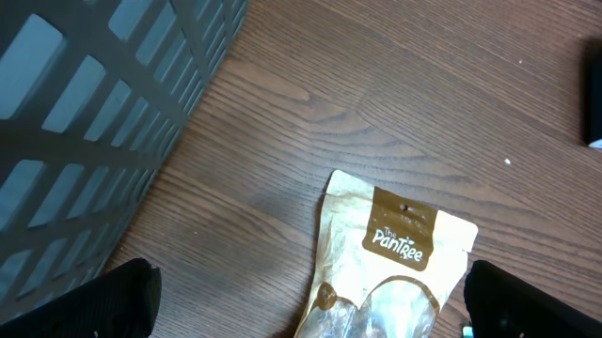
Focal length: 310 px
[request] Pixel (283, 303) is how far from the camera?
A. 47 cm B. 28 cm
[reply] B
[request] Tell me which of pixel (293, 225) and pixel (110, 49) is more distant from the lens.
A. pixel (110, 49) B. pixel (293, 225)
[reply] B
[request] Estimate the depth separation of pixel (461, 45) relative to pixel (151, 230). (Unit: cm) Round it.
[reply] 5 cm
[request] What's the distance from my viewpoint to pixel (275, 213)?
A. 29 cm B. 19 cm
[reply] A
